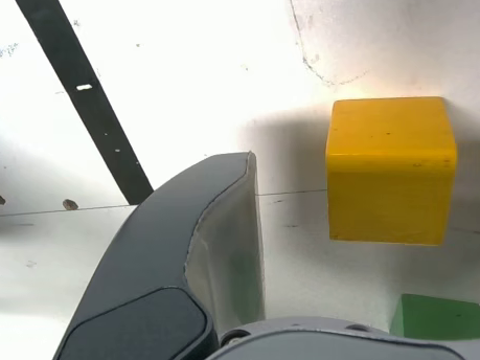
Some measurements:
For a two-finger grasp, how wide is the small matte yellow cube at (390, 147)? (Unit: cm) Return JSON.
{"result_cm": 3.9}
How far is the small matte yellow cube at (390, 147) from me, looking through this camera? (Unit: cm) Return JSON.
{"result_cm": 13.2}
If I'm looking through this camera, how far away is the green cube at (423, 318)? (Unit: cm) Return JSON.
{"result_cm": 21.1}
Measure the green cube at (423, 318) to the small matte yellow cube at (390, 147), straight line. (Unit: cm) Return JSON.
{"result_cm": 12.1}
